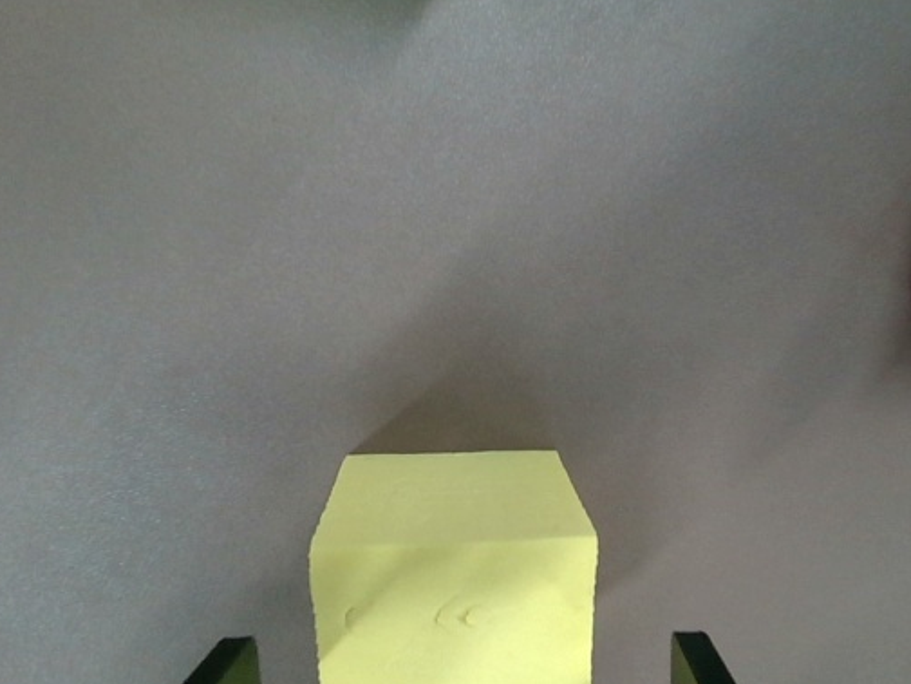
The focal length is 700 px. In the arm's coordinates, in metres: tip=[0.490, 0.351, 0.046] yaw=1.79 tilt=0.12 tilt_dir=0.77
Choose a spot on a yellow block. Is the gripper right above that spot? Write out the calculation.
Yellow block: at (454, 616)
Going straight down, the gripper lands at: (466, 646)
Error right in the picture ≈ -0.002 m
Error up in the picture ≈ 0.014 m
Picture right, in the arm's axes = (cos(yaw), sin(yaw)) = (cos(1.79), sin(1.79)) = (-0.217, 0.976)
Picture up, in the arm's axes = (-sin(yaw), cos(yaw)) = (-0.976, -0.217)
Move = error right × picture right + error up × picture up = -0.002 × (-0.217, 0.976) + 0.014 × (-0.976, -0.217) = (-0.013, -0.005) m
Target = tip + move = (0.490, 0.351) + (-0.013, -0.005) = (0.477, 0.346) m
Length of the move = √((-0.013)² + (-0.005)²) = 0.014 m
Lined up (within 0.02 m)? 0.014 < 0.02, so yes
